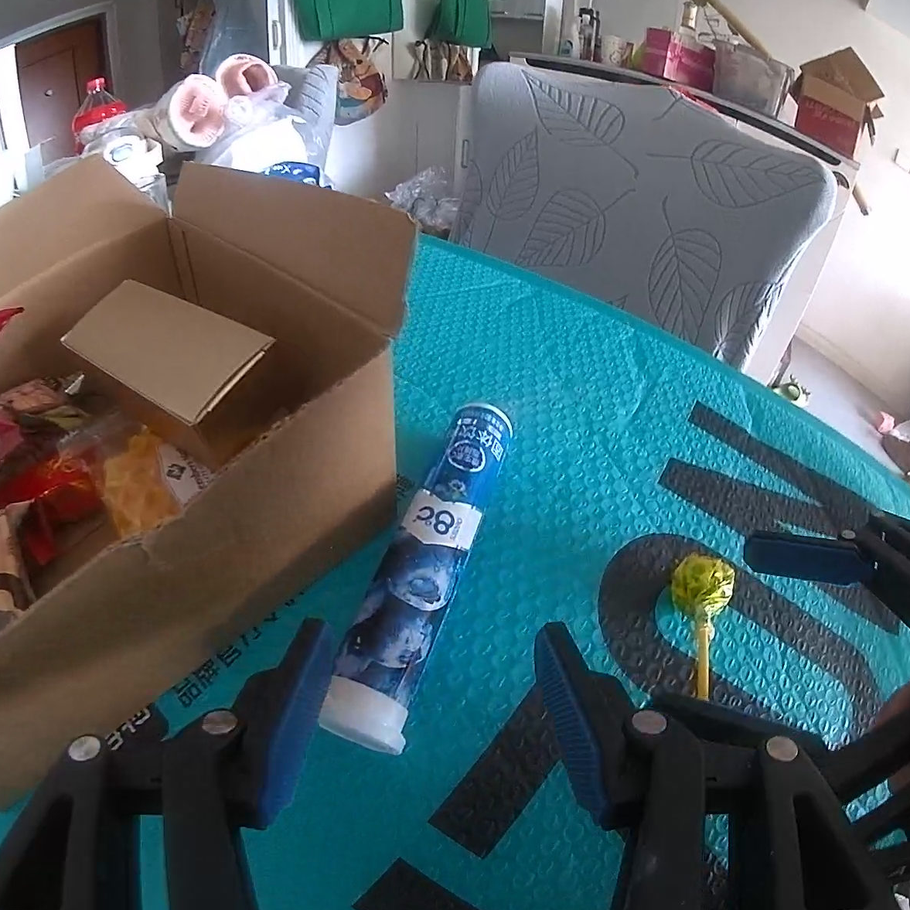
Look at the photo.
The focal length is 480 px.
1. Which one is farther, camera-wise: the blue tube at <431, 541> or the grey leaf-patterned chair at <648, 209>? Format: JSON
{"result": "grey leaf-patterned chair"}
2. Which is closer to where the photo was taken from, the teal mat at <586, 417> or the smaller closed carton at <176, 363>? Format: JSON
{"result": "smaller closed carton"}
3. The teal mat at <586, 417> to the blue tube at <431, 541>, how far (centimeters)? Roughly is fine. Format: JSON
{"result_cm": 13}
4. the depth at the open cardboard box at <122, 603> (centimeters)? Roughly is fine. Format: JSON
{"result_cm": 10}
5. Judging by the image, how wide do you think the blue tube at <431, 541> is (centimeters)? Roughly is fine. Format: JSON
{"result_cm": 3}
